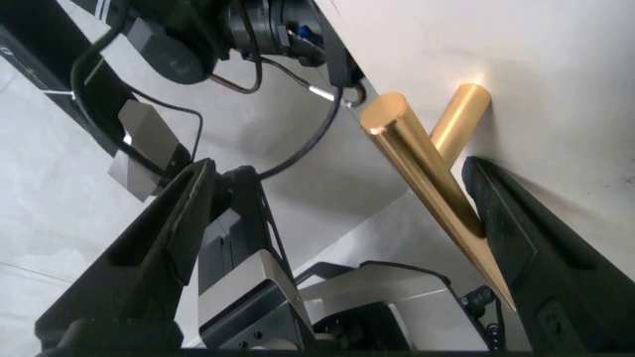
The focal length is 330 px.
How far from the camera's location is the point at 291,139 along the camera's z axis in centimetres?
73.6

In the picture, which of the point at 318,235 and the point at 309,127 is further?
the point at 318,235

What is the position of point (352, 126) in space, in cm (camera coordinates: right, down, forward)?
(8.4, -11.5, 72.8)

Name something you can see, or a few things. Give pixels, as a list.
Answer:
- handle [437, 208]

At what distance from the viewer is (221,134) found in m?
0.714

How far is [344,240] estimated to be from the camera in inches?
39.52

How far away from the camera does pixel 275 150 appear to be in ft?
2.479

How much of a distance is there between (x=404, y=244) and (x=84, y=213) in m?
0.770

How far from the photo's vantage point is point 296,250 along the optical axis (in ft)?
3.385

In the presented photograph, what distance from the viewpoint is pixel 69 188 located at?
2.261 ft

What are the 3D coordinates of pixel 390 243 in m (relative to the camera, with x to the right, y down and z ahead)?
(0.200, 0.176, 0.865)

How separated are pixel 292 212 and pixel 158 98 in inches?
17.11

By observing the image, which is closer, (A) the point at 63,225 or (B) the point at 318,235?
(A) the point at 63,225

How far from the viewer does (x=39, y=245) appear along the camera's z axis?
29.46 inches

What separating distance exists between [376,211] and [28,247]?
863 millimetres

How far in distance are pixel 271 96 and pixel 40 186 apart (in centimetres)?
50.9

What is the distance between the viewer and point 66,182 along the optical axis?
68.0 cm
